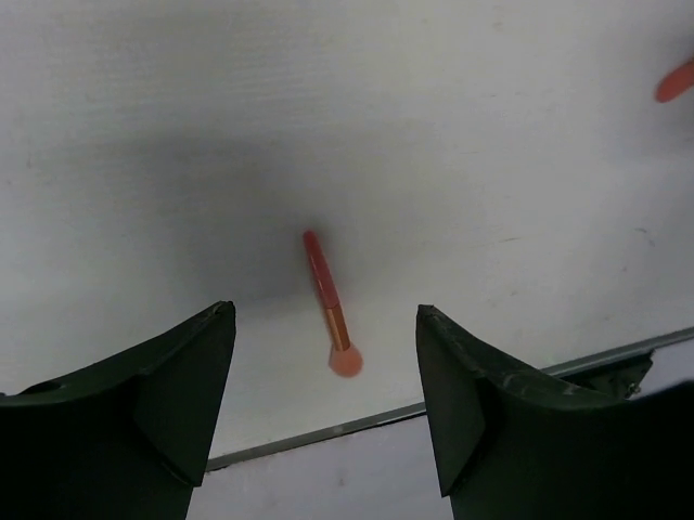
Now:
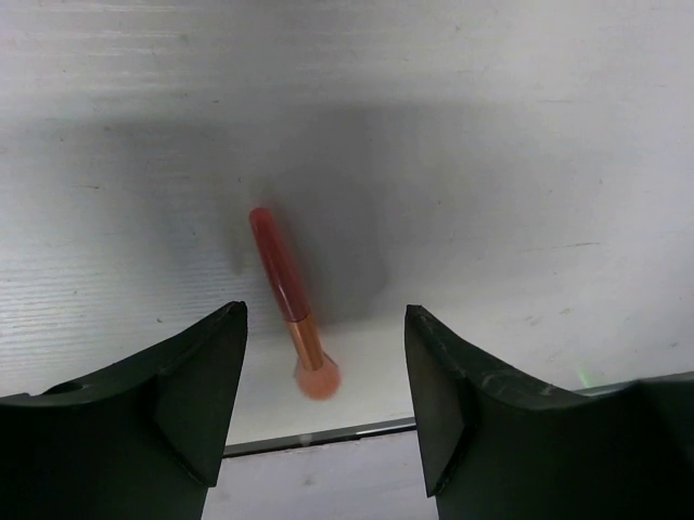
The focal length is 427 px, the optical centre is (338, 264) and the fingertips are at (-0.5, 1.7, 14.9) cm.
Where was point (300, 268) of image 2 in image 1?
[331, 268]
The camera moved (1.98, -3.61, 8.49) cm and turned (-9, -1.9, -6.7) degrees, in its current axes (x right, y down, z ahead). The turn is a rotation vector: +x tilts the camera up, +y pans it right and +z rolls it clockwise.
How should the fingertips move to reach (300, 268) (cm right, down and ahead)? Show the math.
Same point in image 1: (331, 268)
Lens distortion: small
With the camera's turn undone = (331, 268) rotated by (9, 1.9, 6.7) degrees = (349, 201)
Disparity in y = 201 - 268 = -67 px
Pixels from centre = 201 - 264 = -63 px
Depth = (focal length · move down - pixels from centre · move ahead) / disparity = (427 · (-3.61) - (-63) · 8.49) / (-67) = (-1541.47 - (-534.87)) / (-67) = -1006.6 / (-67) = 15.0 cm
Right of the camera = (x - centre x) · depth / focal length = (300 - 338) · 15.0 / 427 = -1.3 cm
Down from the camera = (y - centre y) · depth / focal length = (268 - 264) · 15.0 / 427 = 0.1 cm
From the fingertips = (right, down, depth) - fingertips = (-1.3, 0.1, 15.0) - (-0.5, 1.7, 14.9) = (-0.8, -1.6, 0.1) cm
Would the fingertips close on that exact spot? maybe
